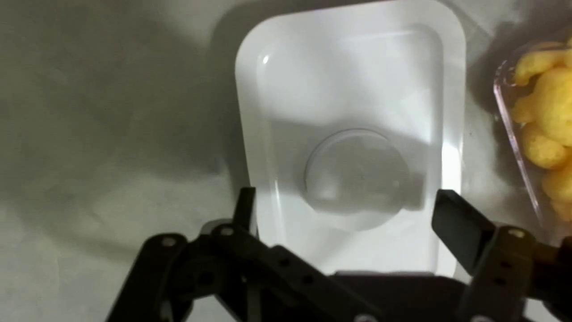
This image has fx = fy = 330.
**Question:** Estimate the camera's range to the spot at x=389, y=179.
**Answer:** approximately 16.0 cm

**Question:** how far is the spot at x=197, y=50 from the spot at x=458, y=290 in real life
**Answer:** approximately 16.3 cm

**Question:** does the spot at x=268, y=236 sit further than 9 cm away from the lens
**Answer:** yes

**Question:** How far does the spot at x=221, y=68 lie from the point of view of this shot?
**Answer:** approximately 18.2 cm

